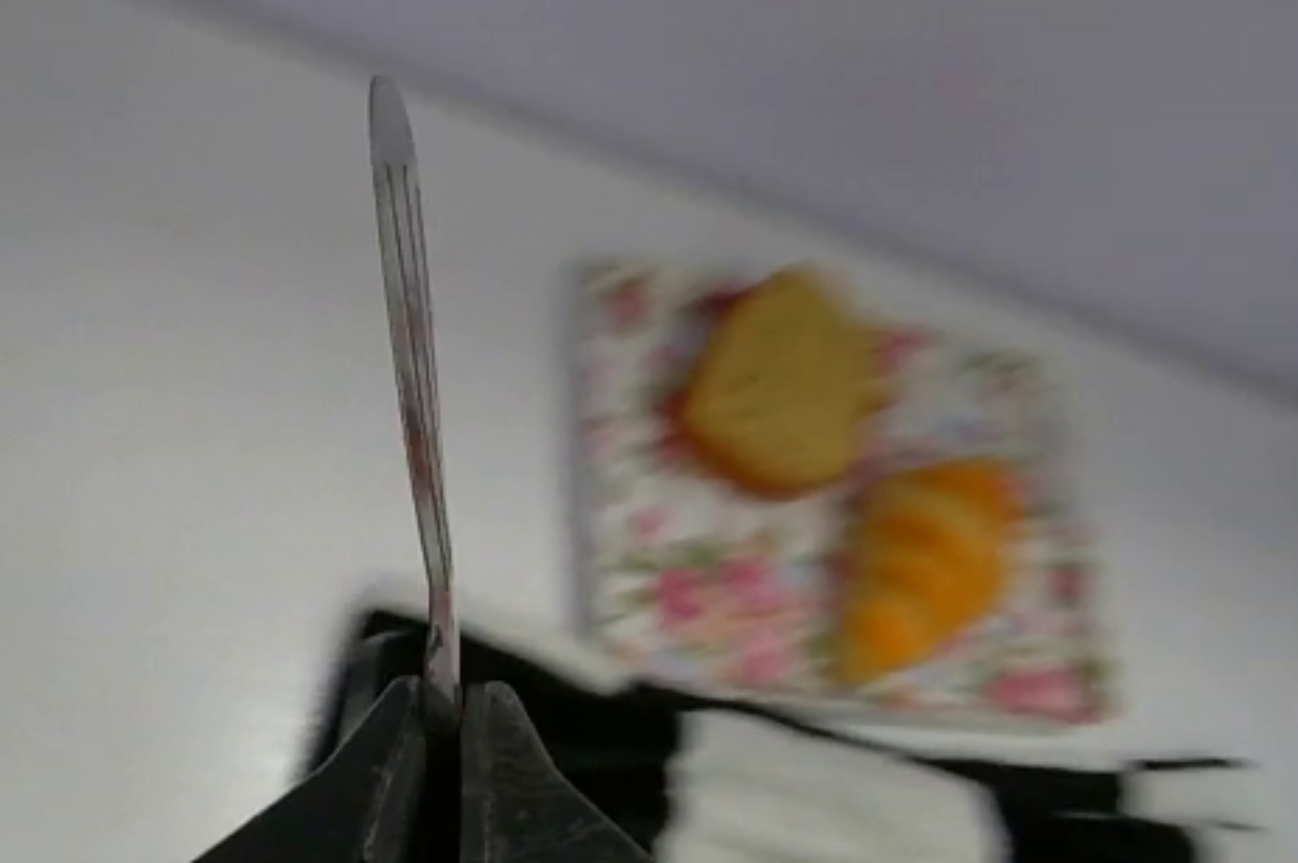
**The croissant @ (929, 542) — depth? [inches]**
About 20.1 in.

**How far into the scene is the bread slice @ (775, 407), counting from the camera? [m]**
About 0.526 m.

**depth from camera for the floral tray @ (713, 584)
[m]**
About 0.511 m.

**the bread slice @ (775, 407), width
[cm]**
About 8.8 cm.

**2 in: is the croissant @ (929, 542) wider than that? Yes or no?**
Yes.

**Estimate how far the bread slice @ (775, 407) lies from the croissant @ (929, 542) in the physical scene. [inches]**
About 3.8 in.

